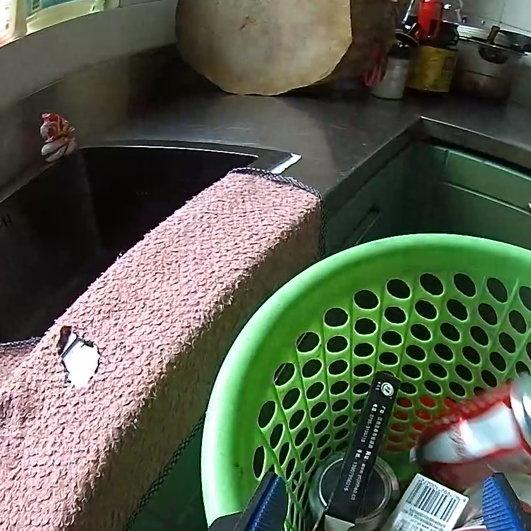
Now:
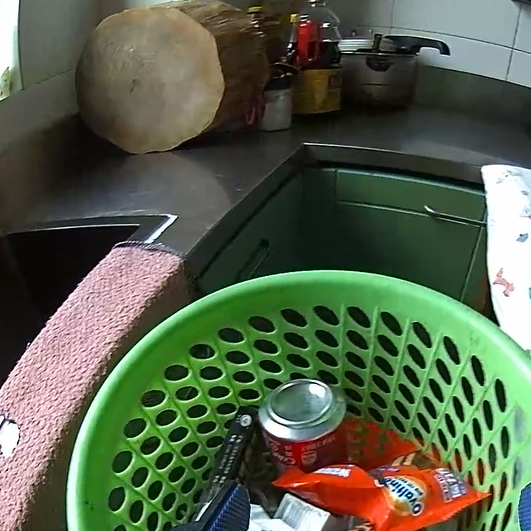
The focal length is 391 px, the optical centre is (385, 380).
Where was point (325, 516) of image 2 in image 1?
[463, 503]
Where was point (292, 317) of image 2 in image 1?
[462, 284]
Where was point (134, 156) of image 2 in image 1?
[230, 96]
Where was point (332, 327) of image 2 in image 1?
[498, 303]
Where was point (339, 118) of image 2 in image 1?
[445, 100]
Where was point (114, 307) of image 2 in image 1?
[239, 233]
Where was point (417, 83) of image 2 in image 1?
[516, 82]
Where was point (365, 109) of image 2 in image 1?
[468, 97]
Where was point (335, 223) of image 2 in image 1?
[435, 203]
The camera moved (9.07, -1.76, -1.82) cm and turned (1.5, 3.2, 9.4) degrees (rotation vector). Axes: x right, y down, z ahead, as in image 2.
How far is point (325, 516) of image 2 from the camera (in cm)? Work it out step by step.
In image 1: (463, 503)
Lens distortion: too large to triangulate
Depth ≈ 25.7 cm
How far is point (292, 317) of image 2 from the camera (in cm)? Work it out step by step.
In image 1: (462, 284)
Lens distortion: small
With the camera's turn undone = (462, 284) rotated by (-1.5, -3.2, -9.4) degrees = (424, 286)
Shift in x = 424 - 292 = 132 px
Pixels from centre = 424 - 385 = 39 px
Depth = (focal length · move right - pixels from centre · move ahead) / shift = (391 · 9.07 - 39 · (-1.82)) / 132 = (3546.37 - (-70.98)) / 132 = 3617.35 / 132 = 27.4 cm
